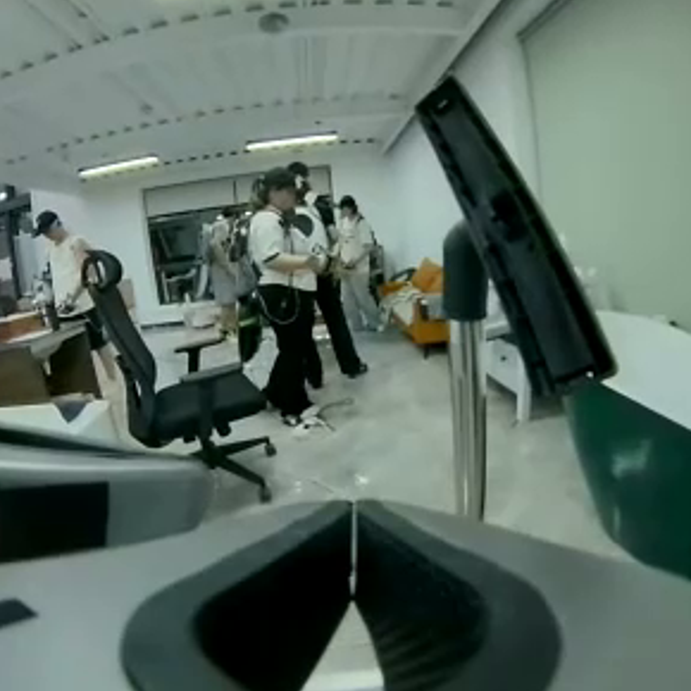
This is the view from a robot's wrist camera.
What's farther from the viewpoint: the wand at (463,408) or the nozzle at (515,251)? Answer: the wand
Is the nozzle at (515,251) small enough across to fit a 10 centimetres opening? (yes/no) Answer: yes
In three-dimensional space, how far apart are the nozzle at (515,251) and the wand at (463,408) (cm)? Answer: 14.9 centimetres
